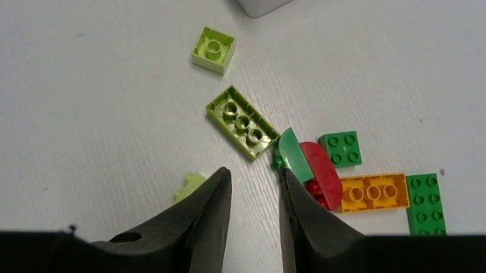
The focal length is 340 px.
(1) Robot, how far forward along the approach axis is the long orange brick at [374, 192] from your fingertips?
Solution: roughly 78 millimeters
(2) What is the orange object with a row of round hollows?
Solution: It is a toy building brick lying upside down.
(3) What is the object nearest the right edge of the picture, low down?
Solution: It is a dark green toy building brick with studs on top.
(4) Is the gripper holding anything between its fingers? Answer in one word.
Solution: No
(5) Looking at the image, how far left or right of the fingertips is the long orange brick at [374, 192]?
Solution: right: 101 millimeters
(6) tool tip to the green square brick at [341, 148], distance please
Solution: roughly 180 millimeters
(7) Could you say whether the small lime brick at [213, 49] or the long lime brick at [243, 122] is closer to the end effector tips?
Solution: the long lime brick
